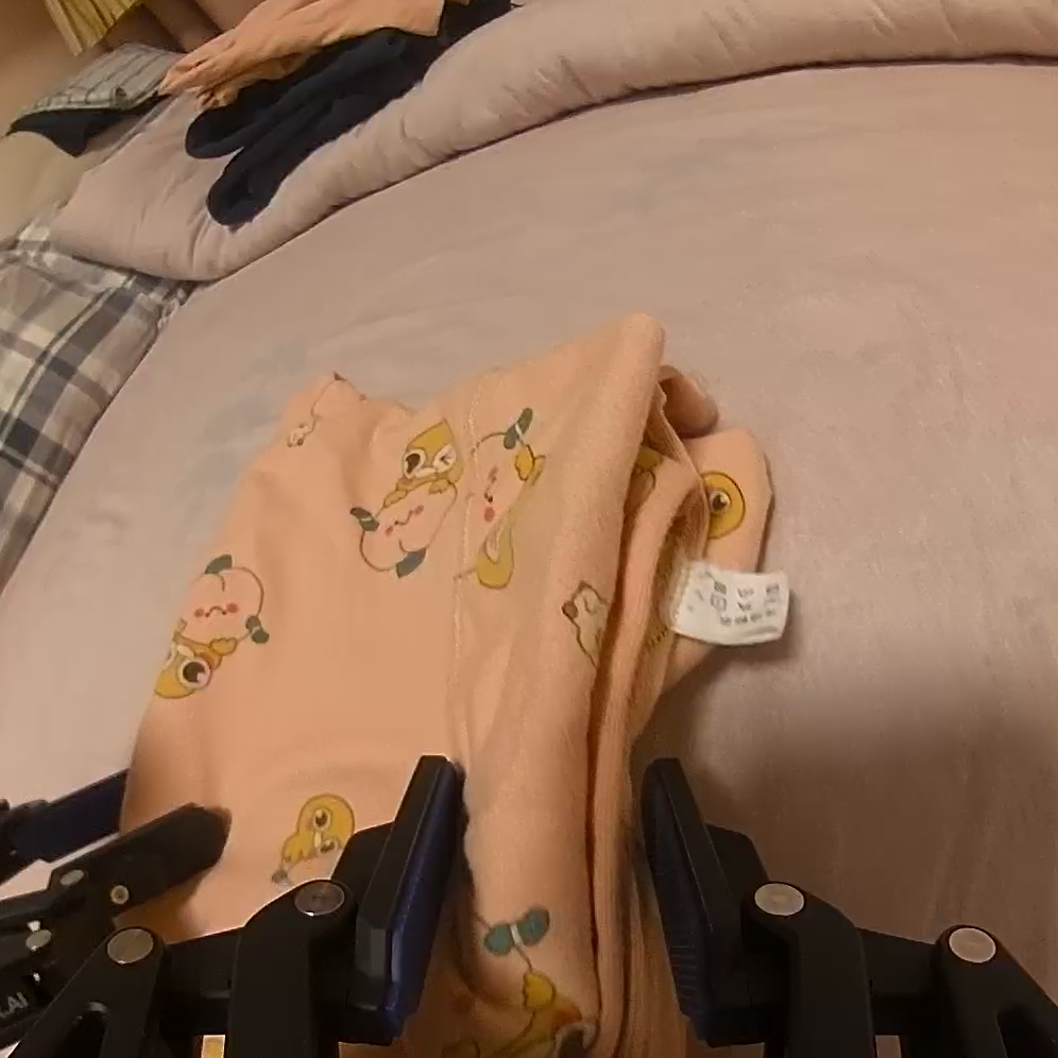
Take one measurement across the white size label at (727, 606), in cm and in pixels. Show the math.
Real span ≈ 1.4 cm
Endpoints: (722, 645), (733, 571)
Span in pixels = √((733 - 722)² + (645 - 571)²) = 75 px
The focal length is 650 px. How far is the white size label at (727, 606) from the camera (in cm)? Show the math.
Distance = focal length · real span / span in pixels = 650 · 1.4 / 75 = 12.1 cm
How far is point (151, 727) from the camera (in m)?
0.165
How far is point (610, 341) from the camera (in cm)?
12.9
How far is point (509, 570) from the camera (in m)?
0.122
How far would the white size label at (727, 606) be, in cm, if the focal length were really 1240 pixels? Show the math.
Distance = focal length · real span / span in pixels = 1240 · 1.4 / 75 = 23.1 cm
